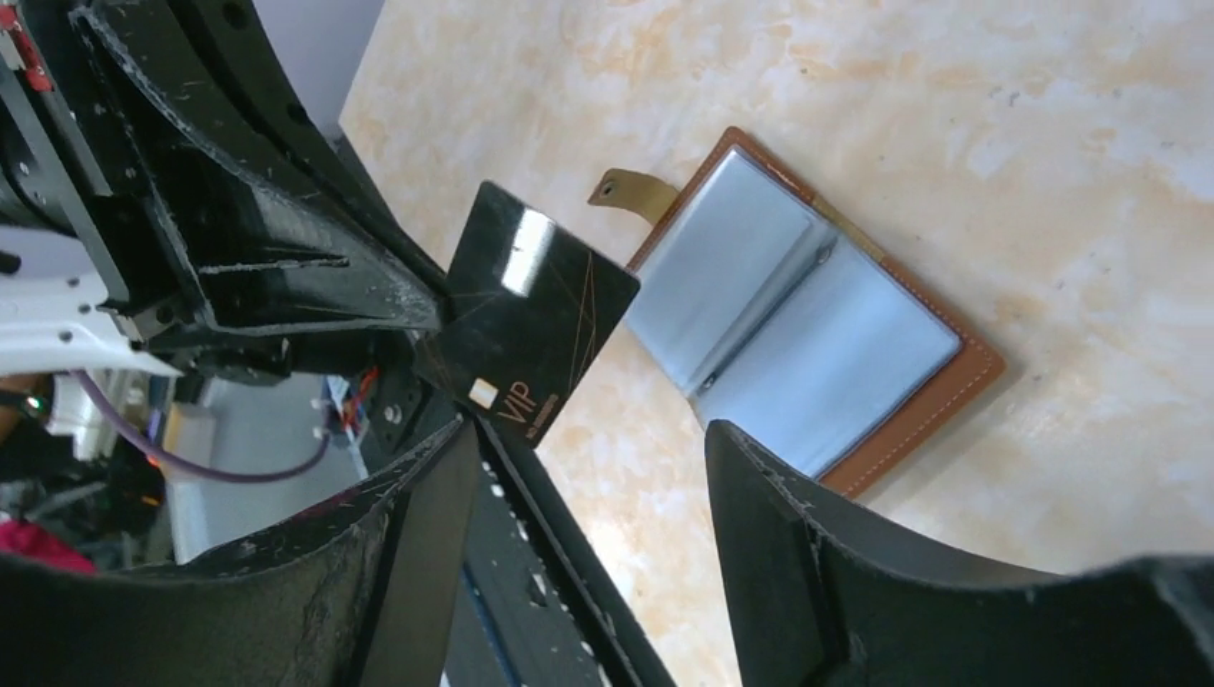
Measure the width of the dark card located at (541, 294) from the image. Give it in cm. Answer in a sentence.
=> Edge to edge, the dark card located at (541, 294) spans 5 centimetres.
What's the camera depth reading for the dark card located at (541, 294) (cm)? Answer in a sentence.
=> The camera's distance to the dark card located at (541, 294) comes out to 18 centimetres.
